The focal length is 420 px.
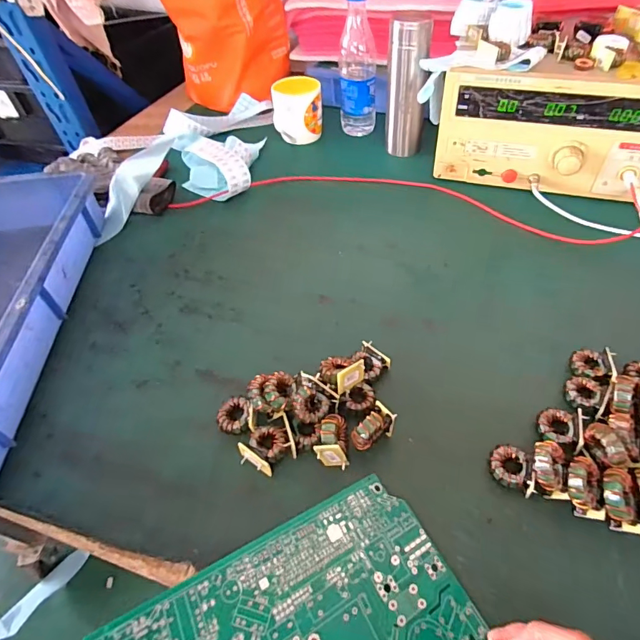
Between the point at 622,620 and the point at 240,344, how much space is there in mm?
392

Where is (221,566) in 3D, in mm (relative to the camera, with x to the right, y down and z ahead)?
(-66, 167, 311)

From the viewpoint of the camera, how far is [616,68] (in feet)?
1.565

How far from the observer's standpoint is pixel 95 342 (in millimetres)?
484

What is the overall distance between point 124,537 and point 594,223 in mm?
616

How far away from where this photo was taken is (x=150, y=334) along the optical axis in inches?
19.39

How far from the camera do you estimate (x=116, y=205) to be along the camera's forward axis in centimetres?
60.7

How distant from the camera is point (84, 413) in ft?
1.423

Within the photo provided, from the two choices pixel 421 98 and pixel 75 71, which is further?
pixel 75 71

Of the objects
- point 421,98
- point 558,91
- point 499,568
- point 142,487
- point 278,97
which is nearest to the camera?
point 499,568

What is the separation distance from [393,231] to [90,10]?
0.638 meters

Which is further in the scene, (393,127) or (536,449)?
(393,127)

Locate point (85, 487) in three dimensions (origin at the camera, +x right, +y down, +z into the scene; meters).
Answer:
(-0.199, 0.141, 0.391)

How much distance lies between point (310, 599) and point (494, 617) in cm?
13.2

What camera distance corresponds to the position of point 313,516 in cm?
34.1

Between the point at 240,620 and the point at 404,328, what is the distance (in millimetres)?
294

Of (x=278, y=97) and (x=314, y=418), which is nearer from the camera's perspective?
(x=314, y=418)

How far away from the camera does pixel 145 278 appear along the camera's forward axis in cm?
54.6

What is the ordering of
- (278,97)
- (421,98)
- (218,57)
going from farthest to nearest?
(218,57) > (278,97) > (421,98)

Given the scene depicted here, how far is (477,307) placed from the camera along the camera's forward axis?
1.556 ft

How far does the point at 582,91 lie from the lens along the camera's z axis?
1.545 ft

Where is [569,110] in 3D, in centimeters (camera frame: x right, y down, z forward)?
(32.3, -27.1, 48.9)

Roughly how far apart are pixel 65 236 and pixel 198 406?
258mm
